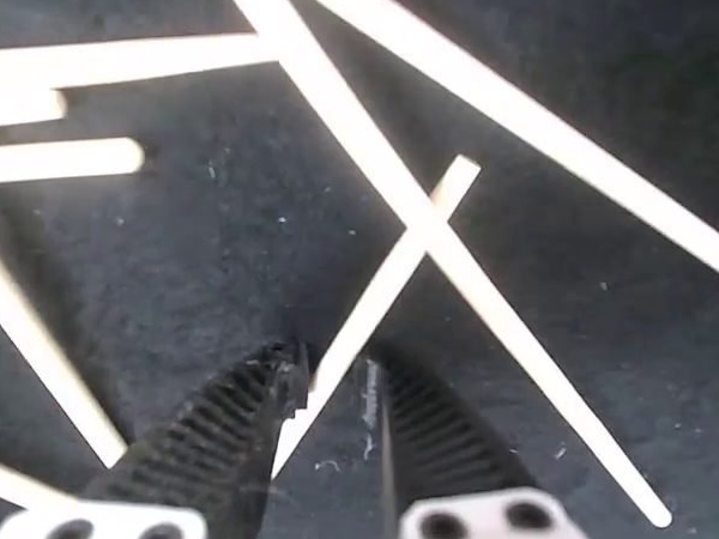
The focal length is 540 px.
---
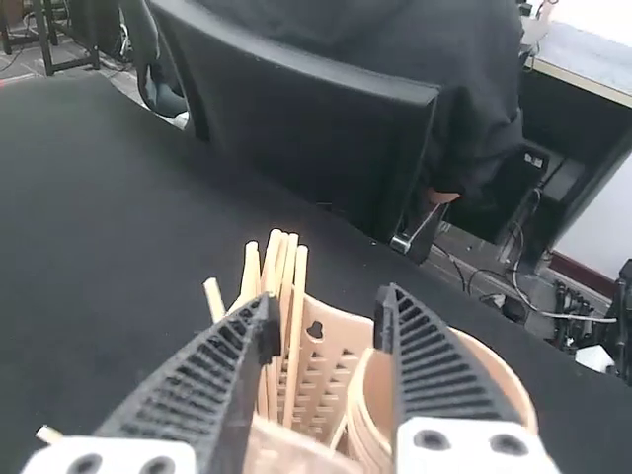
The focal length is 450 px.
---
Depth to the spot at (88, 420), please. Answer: 12.5 in
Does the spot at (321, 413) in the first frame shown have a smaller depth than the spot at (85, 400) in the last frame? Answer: Yes
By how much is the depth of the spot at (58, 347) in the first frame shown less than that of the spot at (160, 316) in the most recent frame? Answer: 10.6 in
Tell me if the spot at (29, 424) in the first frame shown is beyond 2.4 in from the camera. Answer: Yes
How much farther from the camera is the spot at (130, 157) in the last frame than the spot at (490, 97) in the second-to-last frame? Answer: 17.4 in
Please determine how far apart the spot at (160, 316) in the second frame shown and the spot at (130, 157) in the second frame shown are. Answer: 8.9 in
